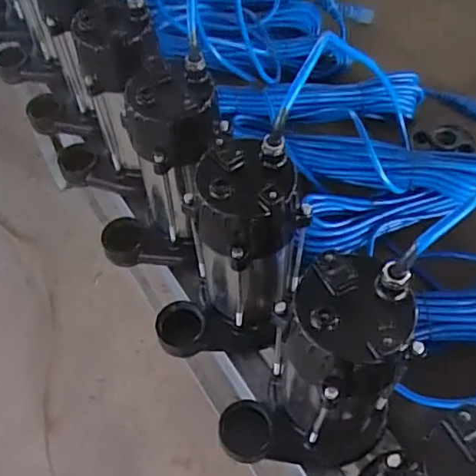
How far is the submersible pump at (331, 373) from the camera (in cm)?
45.9
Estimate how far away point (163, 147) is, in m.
0.552
